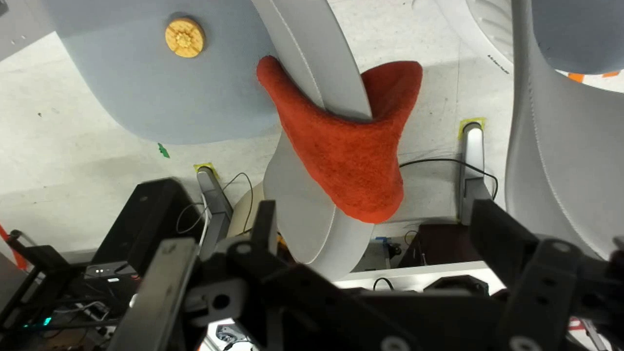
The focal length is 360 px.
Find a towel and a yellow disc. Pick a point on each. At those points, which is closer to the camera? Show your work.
Towel: at (346, 156), depth ≈ 32.3 cm
Yellow disc: at (185, 37), depth ≈ 69.5 cm
Depths: 32.3 < 69.5
Closer: towel
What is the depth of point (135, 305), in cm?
8.8
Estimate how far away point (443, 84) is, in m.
1.235
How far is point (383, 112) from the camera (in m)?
0.318
